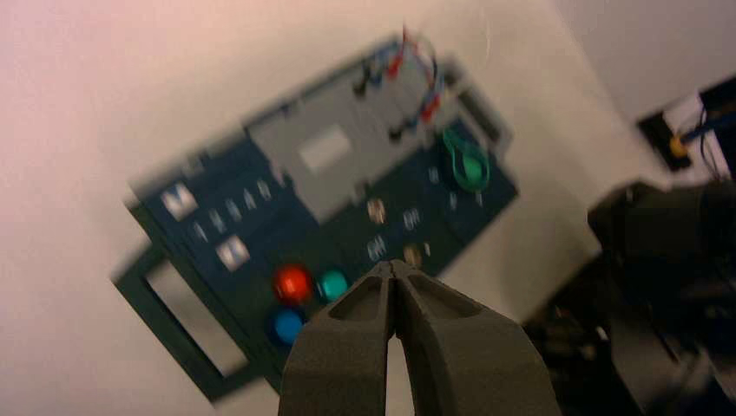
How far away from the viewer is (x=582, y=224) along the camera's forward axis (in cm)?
45.6

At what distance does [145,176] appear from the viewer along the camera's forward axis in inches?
13.24
